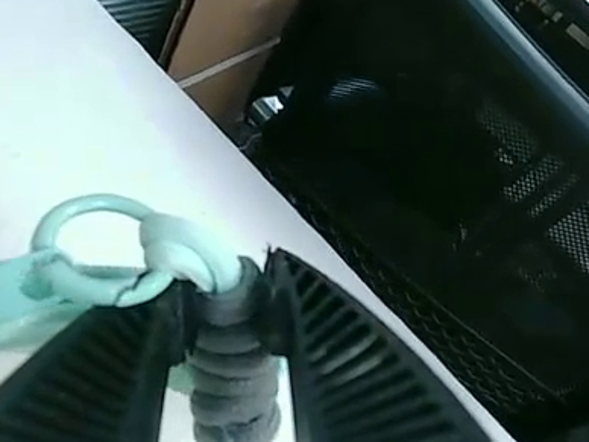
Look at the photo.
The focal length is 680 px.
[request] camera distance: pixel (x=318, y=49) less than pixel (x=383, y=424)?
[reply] no
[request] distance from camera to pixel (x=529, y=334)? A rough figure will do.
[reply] around 637 mm
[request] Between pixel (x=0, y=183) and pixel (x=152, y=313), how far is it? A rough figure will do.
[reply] around 304 mm
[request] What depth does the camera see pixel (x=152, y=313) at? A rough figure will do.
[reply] around 118 mm
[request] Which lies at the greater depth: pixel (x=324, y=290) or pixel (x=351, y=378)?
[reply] pixel (x=324, y=290)
